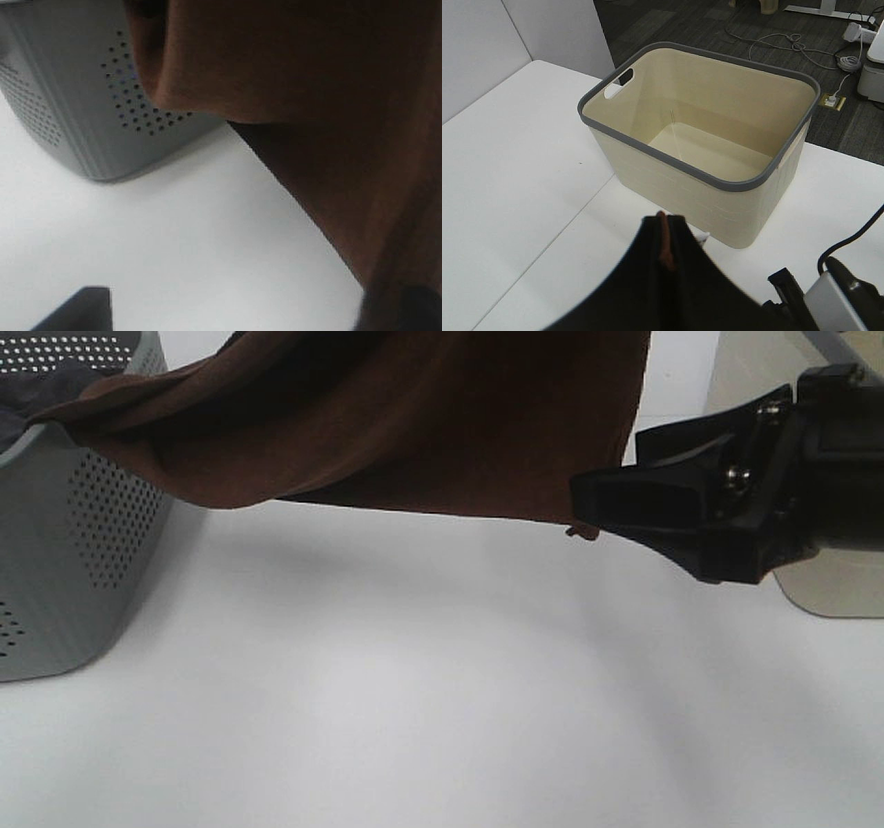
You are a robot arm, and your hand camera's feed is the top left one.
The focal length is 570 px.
How far into the scene is pixel column 79, row 141, counting from the camera?
44.8 cm
Give me the depth of pixel column 26, row 42.
39.4 cm
Work out how far the grey basket at pixel column 59, row 97 is from the camera's viewpoint.
42.5 cm
How far does the camera sit from pixel column 268, row 268?
37.6 cm
